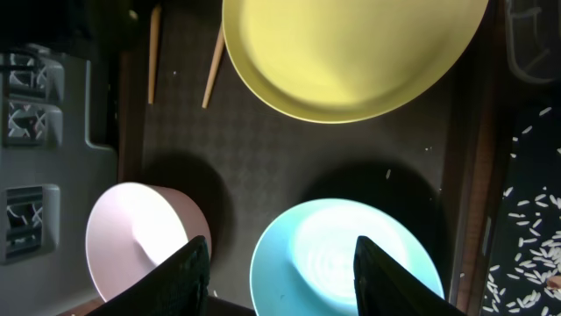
wrist cam: the light blue bowl seen at (289, 293) above or below the jaws' center line, how far
Answer in inches. A rough figure will do. Format: JSON Count down as positive.
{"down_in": 5}
wrist cam: the yellow plate seen at (337, 60) above or below the jaws' center line, how far
Answer in inches. A rough figure will do. Format: JSON Positive means down.
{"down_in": -2}
